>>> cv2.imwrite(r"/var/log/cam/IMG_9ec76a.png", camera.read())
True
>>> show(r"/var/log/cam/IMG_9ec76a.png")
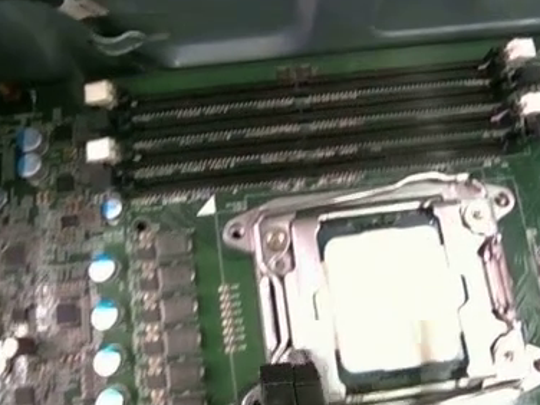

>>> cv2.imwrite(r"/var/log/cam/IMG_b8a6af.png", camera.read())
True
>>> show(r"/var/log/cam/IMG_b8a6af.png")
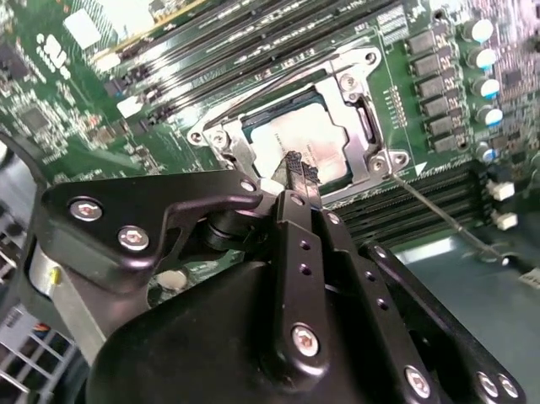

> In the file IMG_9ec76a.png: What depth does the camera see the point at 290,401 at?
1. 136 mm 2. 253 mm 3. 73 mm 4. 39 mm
1
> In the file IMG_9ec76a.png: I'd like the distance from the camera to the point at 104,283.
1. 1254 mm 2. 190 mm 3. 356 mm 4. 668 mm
2
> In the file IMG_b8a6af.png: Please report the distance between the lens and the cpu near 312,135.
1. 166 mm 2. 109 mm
1
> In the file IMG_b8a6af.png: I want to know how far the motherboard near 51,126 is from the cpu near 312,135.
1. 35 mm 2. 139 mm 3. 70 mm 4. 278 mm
2
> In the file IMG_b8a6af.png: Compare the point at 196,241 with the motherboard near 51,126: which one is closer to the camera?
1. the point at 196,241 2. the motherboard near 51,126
1
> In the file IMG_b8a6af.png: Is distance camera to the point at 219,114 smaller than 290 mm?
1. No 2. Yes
2
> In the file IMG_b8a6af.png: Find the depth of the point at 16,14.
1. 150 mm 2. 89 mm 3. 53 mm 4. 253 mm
1
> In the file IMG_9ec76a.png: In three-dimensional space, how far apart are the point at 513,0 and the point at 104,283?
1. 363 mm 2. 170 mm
2
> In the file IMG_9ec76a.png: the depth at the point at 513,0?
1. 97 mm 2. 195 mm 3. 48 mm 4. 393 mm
2
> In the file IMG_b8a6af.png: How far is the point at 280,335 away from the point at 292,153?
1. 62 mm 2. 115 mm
2
